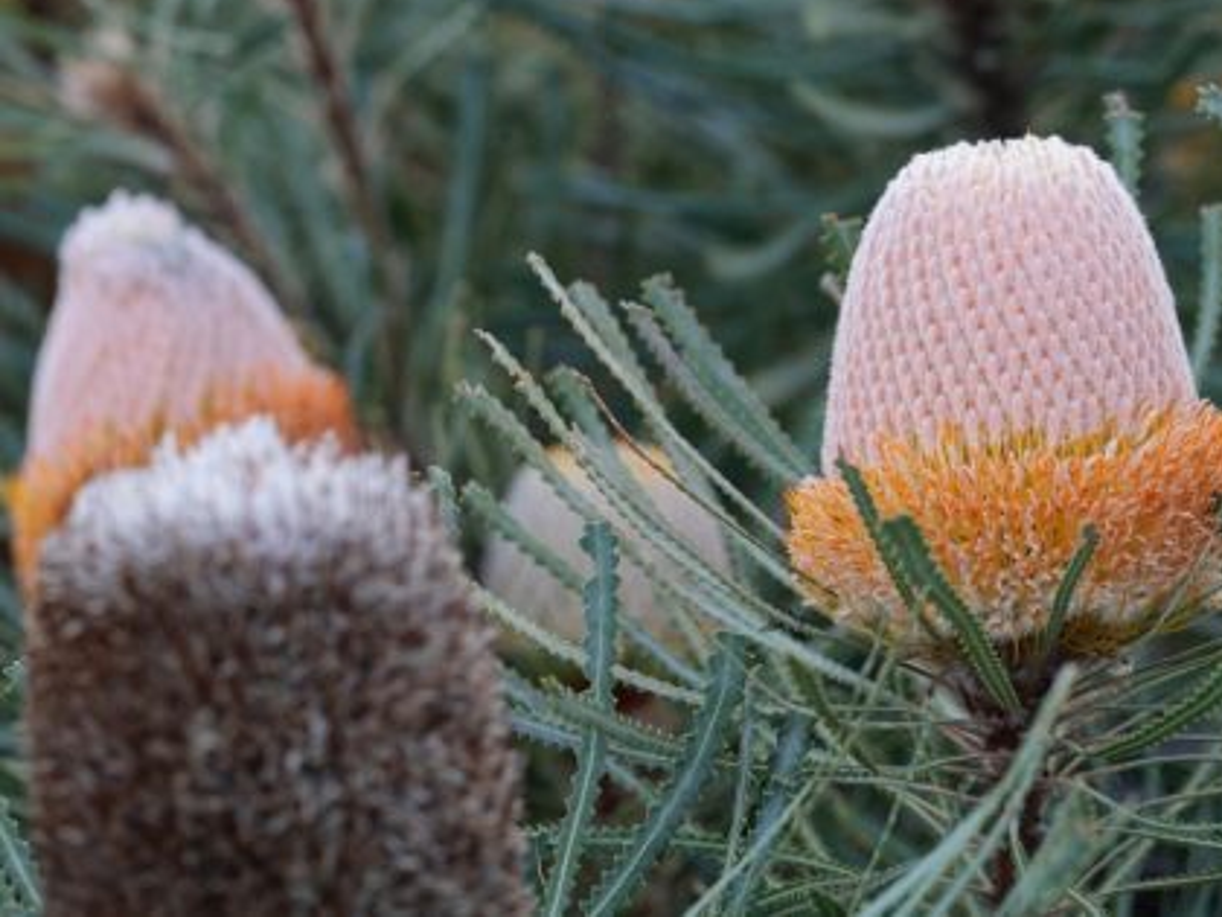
distance from camera to the point at (362, 668) = 25.9 in
more distant of the point at (813, 548) / the point at (80, 391) = the point at (80, 391)
the point at (813, 548) to the pink flower cone at (1016, 406) straight line = 1.9 in
estimated depth of the pink flower cone at (1016, 406) = 29.3 in
the point at (257, 665) depth estimate = 25.6 in
dist the point at (257, 665) to the point at (362, 668) = 0.7 in
